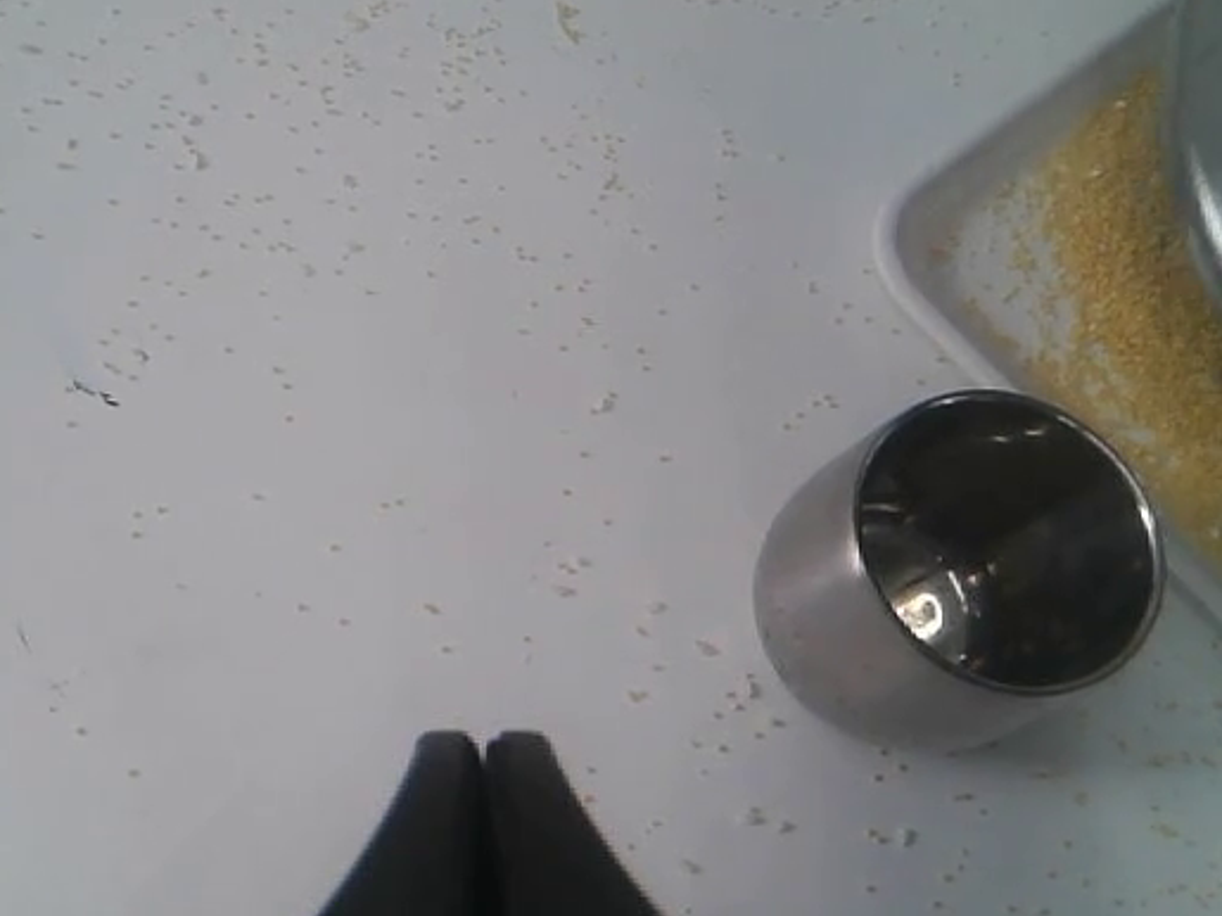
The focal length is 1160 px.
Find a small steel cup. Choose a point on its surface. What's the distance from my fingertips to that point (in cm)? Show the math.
Where the fingertips would meet: at (480, 818), depth ≈ 12.0 cm
Small steel cup: at (959, 573), depth ≈ 31.2 cm
Ahead = object depth − fingertip depth = 31.2 − 12.0 = 19.2 cm
Right of the fingertips ≈ 13.0 cm
Down from the fingertips ≈ -1.4 cm
Total distance = √(ahead² + right² + down²) = √(19.2² + 13.0² + (-1.4)²) = 23.2 cm
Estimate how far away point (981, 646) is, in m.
0.306
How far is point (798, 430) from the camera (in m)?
0.347
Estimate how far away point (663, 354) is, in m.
0.352
